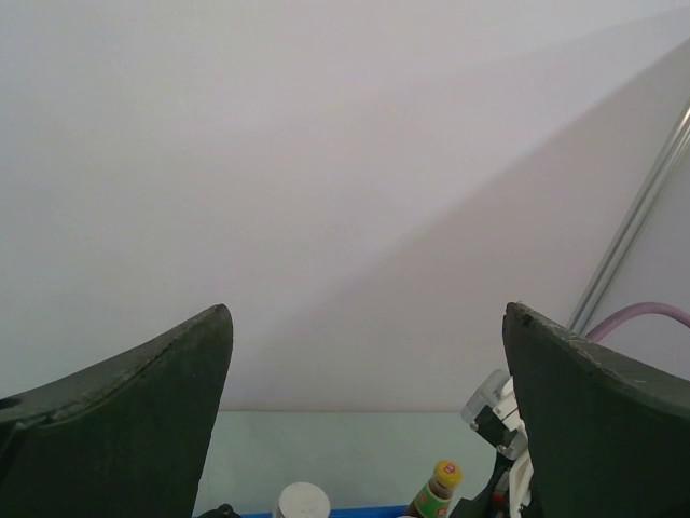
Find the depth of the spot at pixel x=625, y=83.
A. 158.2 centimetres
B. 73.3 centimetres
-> B
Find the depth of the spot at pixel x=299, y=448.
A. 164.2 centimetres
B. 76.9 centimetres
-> B
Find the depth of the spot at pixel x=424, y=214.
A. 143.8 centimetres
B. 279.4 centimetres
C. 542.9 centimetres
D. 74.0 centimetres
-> D
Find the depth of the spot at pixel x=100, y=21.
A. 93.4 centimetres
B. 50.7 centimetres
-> B
